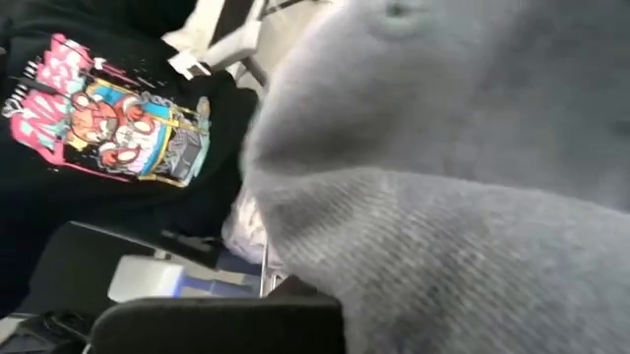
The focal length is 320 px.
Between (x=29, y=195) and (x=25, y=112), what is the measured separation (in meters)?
0.15

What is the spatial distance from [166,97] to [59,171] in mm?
238

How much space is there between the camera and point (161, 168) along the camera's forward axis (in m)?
0.65

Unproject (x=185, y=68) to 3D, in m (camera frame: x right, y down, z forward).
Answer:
(-0.284, -0.241, 0.685)

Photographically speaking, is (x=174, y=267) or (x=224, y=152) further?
(x=224, y=152)

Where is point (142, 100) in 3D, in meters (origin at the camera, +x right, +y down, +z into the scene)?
(-0.349, -0.158, 0.633)

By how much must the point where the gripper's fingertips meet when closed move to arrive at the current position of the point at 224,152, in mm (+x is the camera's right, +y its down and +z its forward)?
(-218, -79, 611)

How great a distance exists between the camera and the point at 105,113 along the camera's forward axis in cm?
59.8

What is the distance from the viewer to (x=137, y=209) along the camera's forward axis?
27.27 inches

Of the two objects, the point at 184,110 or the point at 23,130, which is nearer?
the point at 23,130

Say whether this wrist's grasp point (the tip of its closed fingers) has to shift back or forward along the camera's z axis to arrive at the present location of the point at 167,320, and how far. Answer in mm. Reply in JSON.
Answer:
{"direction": "back", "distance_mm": 75}

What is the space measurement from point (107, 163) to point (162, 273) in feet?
0.78

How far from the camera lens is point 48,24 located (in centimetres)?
56.0

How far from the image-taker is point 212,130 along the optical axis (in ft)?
2.32

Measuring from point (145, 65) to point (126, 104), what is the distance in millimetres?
91

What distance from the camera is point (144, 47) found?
2.105 feet

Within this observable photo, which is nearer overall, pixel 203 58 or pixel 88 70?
pixel 88 70

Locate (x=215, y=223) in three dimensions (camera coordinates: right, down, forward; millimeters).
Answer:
(-240, 105, 753)

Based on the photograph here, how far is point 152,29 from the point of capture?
668 millimetres

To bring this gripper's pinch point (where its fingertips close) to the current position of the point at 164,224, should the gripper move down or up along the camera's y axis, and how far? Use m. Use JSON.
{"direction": "down", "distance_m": 0.084}

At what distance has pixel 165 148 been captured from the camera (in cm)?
65.0

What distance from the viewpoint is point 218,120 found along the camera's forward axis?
71.8 centimetres

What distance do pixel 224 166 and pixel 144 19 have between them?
13.56 inches

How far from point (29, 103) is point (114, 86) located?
0.439 feet

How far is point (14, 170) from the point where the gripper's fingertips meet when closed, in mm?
687
